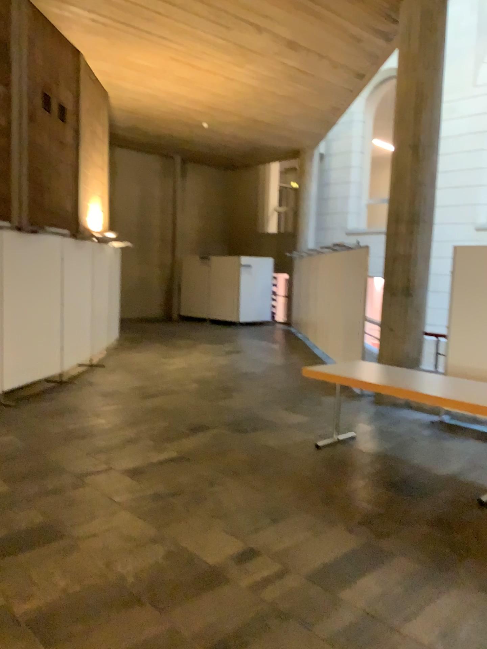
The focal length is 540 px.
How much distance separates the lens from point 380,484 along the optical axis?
4.14 meters

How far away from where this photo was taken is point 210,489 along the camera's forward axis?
3.90m

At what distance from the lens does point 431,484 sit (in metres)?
4.20

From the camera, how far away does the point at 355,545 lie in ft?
10.5

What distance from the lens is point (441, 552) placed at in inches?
124

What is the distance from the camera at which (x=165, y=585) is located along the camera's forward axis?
2713mm

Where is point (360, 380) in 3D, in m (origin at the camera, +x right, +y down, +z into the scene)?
(1.00, 0.53, 4.58)

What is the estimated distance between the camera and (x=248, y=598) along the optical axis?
104 inches

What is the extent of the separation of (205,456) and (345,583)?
1.95m

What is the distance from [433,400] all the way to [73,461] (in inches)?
112

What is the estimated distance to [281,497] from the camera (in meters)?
3.82

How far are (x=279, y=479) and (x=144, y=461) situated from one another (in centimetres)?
110

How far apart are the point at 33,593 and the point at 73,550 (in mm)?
416

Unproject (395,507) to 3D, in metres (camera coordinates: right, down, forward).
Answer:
(1.06, 1.32, 3.74)

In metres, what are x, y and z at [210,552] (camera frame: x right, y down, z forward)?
(-0.18, 1.33, 3.04)

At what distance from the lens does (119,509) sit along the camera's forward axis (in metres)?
3.54
